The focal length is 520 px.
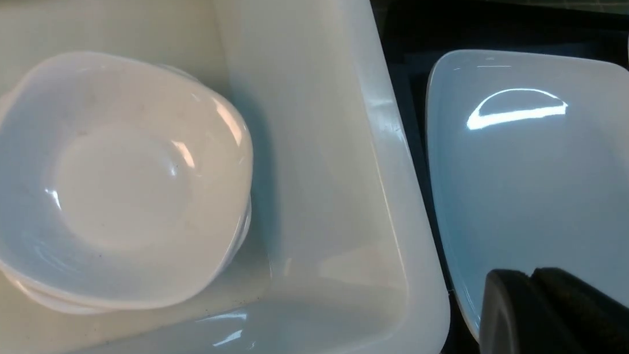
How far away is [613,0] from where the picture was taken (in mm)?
527

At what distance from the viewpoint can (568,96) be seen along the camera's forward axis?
0.464 meters

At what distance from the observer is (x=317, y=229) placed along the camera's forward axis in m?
0.281

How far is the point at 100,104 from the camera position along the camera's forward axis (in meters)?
0.284

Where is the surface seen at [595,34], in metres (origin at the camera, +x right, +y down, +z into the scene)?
(0.275, -0.139, 0.505)

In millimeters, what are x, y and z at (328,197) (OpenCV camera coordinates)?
(7, 10, 263)

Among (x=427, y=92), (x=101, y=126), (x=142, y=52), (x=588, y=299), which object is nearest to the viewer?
(x=588, y=299)

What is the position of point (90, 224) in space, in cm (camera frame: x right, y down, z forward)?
(-12.1, 2.6, 28.4)

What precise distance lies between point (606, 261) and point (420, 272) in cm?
30.1

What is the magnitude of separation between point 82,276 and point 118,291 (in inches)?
0.76

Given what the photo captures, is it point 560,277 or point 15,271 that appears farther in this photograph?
point 15,271

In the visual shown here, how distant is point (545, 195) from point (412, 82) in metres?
0.150

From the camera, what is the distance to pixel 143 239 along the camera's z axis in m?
0.292

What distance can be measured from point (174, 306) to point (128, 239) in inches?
2.14

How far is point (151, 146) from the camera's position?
0.302 metres

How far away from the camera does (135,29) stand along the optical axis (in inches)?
13.63

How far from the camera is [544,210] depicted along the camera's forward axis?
43.0 cm

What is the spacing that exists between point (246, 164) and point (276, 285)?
0.294ft

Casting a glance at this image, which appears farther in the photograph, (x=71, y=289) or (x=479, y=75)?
(x=479, y=75)

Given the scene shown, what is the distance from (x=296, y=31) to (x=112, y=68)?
9.9cm

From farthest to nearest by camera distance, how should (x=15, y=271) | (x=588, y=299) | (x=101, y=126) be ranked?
(x=101, y=126) → (x=15, y=271) → (x=588, y=299)

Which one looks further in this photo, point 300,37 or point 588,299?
point 300,37

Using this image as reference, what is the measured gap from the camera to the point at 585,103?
0.472 m
